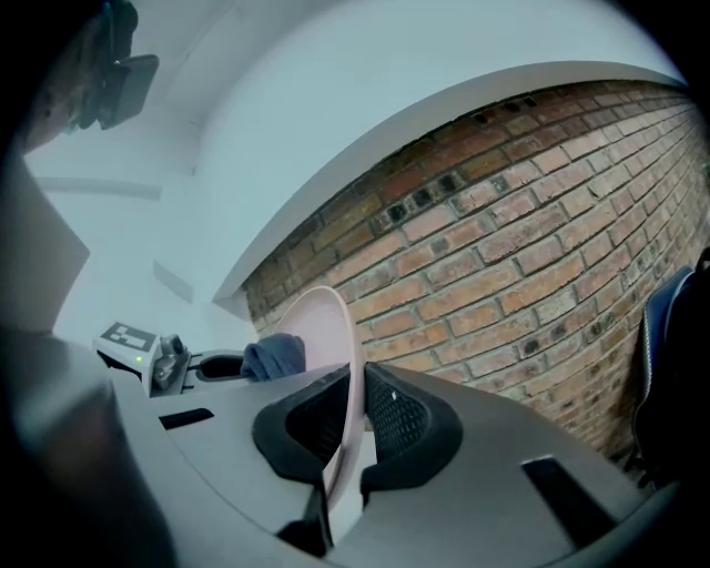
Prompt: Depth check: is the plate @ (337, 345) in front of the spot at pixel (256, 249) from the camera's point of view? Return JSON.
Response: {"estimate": true}

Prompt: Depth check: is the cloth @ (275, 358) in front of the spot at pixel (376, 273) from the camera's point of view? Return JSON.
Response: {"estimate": true}

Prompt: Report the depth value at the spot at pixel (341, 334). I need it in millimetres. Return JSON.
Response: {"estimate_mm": 147}

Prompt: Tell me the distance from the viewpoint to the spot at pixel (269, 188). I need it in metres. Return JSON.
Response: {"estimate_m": 0.342}

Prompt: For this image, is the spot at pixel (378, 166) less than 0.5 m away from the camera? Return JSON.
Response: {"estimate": true}

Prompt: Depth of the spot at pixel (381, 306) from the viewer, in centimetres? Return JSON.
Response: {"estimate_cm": 41.0}

